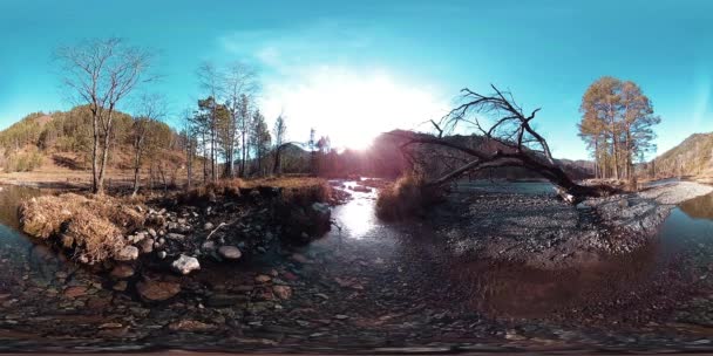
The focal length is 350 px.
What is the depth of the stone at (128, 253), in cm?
542.6
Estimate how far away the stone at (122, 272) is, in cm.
486.7
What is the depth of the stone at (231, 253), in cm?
550.8
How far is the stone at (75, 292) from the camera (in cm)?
417.6
